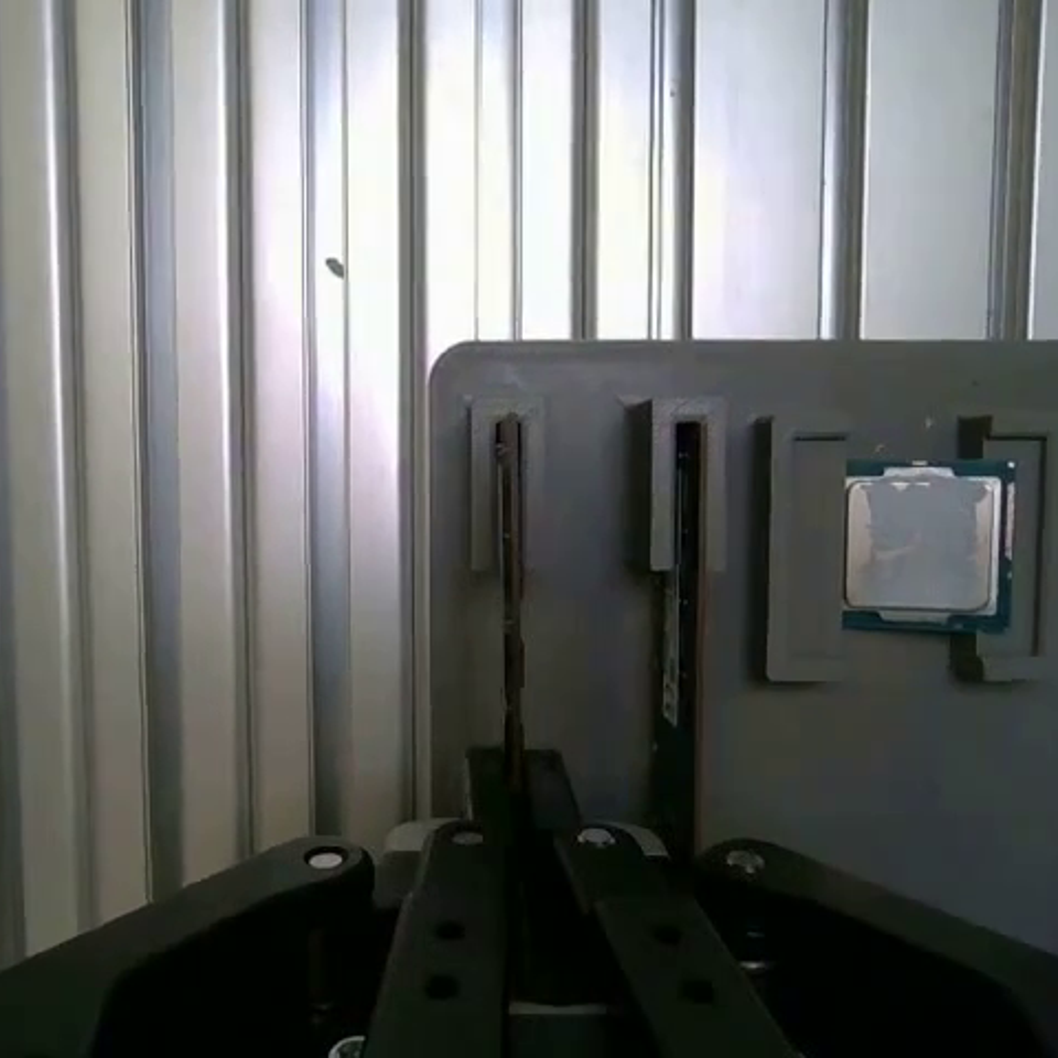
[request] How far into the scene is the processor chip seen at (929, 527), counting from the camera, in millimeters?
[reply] Roughly 186 millimeters from the viewpoint.
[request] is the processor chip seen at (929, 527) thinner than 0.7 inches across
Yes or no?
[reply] No.
